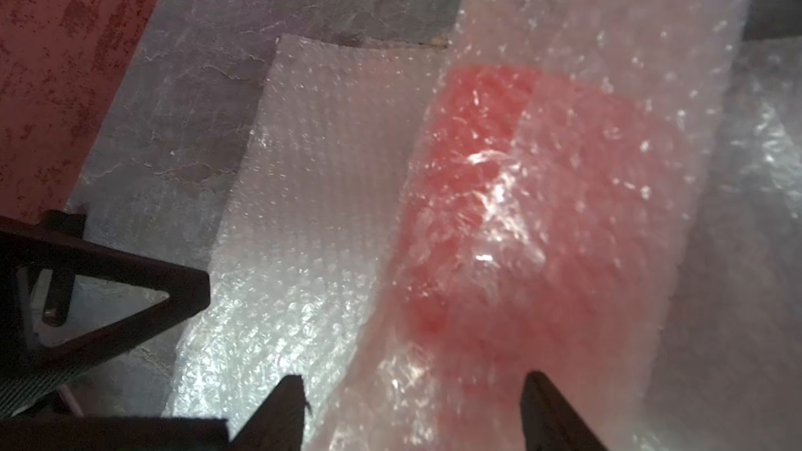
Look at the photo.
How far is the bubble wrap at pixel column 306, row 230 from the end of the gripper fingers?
14.5 centimetres
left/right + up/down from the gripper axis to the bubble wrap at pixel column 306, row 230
left: 6.1 centimetres, down: 3.6 centimetres
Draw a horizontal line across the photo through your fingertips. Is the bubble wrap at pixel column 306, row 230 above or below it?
above
